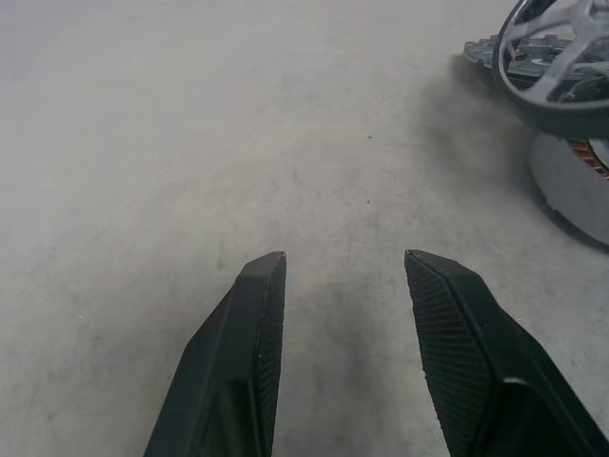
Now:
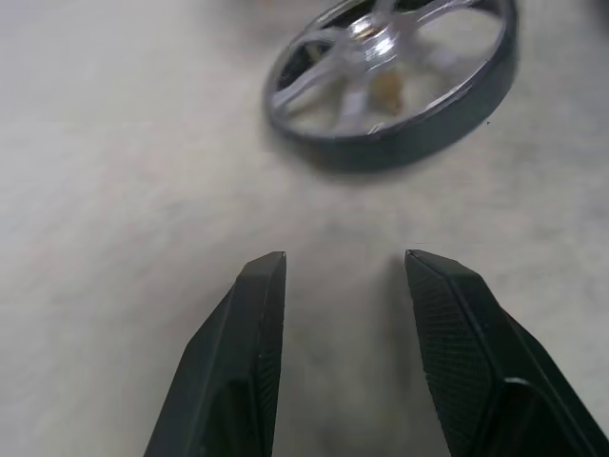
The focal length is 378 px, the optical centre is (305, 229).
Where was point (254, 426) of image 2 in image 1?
on the gripper
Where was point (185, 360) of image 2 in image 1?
on the gripper
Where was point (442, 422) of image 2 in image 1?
on the gripper
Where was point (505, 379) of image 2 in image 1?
on the gripper
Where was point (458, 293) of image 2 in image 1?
on the gripper
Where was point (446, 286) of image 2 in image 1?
on the gripper
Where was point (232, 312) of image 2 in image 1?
on the gripper
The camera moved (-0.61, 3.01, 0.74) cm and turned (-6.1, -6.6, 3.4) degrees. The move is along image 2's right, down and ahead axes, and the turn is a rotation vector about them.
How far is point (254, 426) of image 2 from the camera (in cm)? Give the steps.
In image 1: it moves with the camera, so can't triangulate
Depth ≈ 6.4 cm
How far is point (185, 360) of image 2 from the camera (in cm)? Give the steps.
In image 1: it moves with the camera, so can't triangulate
Depth ≈ 6.5 cm
